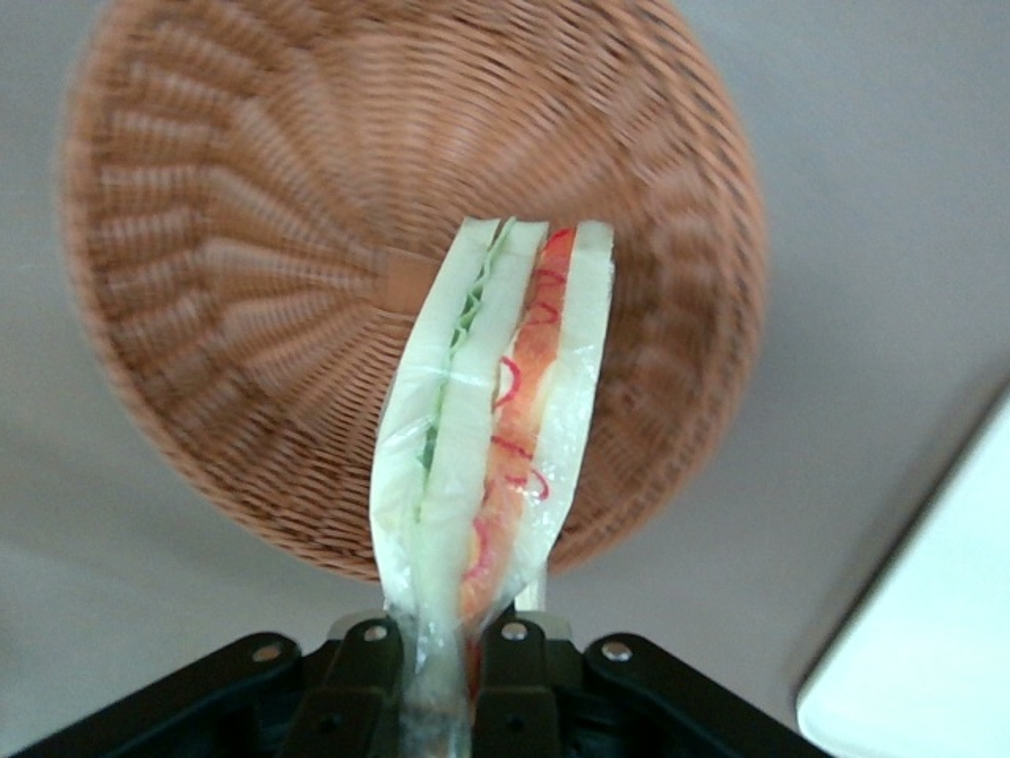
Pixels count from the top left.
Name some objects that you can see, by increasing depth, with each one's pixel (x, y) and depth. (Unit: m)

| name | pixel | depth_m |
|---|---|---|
| brown wicker basket | [261, 198] | 0.287 |
| white tablet | [922, 668] | 0.347 |

